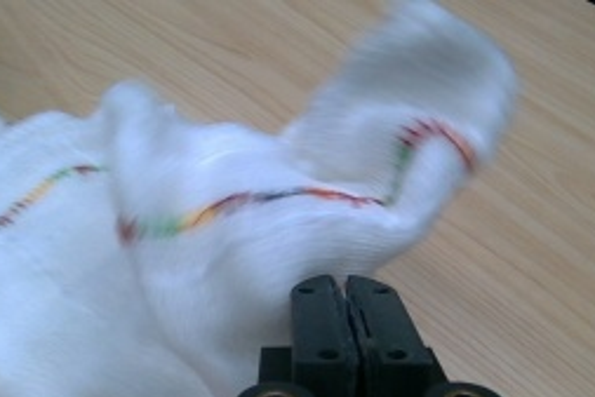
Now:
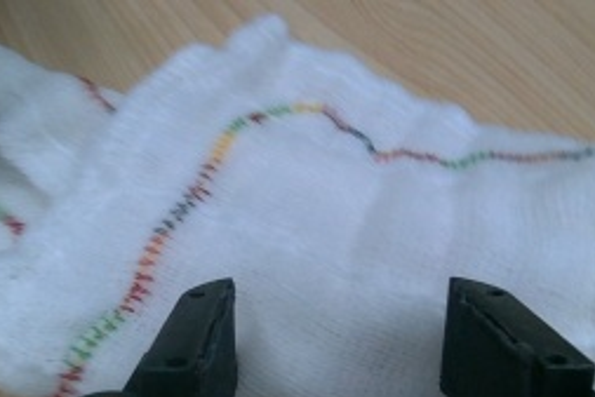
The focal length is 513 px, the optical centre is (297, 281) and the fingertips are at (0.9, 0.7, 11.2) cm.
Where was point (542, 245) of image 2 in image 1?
[143, 275]
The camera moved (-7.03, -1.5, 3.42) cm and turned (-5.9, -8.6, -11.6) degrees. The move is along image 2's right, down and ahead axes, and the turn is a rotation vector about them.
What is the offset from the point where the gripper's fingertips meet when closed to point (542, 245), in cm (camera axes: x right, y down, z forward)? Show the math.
Same point in image 1: (143, 275)
Lens distortion: small
With the camera's turn undone = (143, 275) rotated by (5.9, 8.6, 11.6) degrees = (232, 201)
Parallax in x = 232 - 542 = -310 px
Pixels from centre = 232 - 297 = -65 px
Depth = (focal length · move right - pixels from centre · move ahead) / parallax = (513 · (-7.03) - (-65) · 3.42) / (-310) = (-3606.39 - (-222.3)) / (-310) = -3384.09 / (-310) = 10.9 cm
Right of the camera = (x - centre x) · depth / focal length = (542 - 297) · 10.9 / 513 = 5.2 cm
Down from the camera = (y - centre y) · depth / focal length = (245 - 281) · 10.9 / 513 = -0.8 cm
Offset = (right, down, depth) - fingertips = (5.2, -0.8, 10.9) - (0.9, 0.7, 11.2) = (4.3, -1.5, -0.3) cm
If I closed now, would that point be between the fingertips? maybe
